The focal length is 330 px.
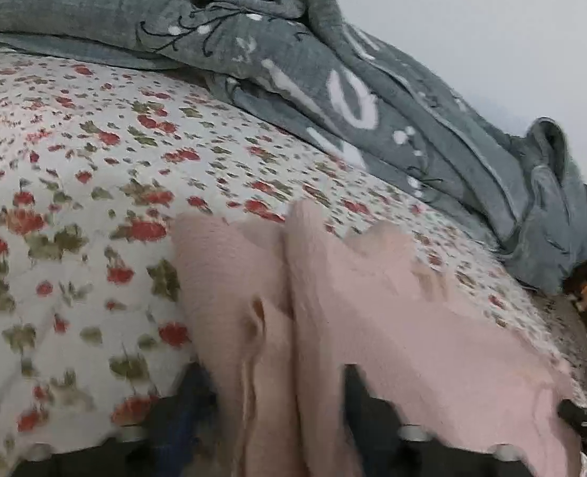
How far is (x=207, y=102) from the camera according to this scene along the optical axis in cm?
37.3

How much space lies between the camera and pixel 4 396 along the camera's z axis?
0.235 feet

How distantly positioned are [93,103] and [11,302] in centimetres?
23.7

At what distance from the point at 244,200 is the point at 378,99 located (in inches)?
11.55

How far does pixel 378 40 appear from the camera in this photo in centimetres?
62.2

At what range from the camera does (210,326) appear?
0.378 ft

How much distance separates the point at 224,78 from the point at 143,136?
19.0cm

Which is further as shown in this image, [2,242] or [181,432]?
[2,242]

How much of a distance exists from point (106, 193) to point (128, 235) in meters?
0.039

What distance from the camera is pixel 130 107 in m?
0.282

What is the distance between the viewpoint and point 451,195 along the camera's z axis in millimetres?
521

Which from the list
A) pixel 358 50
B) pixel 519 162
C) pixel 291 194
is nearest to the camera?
pixel 291 194

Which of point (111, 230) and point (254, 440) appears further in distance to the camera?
point (111, 230)

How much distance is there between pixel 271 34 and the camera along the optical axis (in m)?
0.344

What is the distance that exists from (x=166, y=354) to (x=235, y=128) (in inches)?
11.30

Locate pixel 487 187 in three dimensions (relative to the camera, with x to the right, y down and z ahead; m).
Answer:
(0.340, -0.102, 0.499)

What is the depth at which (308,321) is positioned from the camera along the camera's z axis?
12.0 cm

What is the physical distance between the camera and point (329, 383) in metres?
0.100

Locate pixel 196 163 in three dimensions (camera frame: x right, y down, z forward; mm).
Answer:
(-80, -65, 261)

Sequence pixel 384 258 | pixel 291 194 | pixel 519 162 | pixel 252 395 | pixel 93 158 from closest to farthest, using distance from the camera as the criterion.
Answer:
pixel 252 395 < pixel 93 158 < pixel 384 258 < pixel 291 194 < pixel 519 162

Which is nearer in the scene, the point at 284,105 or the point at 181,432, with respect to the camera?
the point at 181,432

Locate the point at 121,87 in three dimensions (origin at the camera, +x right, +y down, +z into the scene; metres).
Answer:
(-0.190, -0.182, 0.309)

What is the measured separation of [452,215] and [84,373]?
1.860 ft
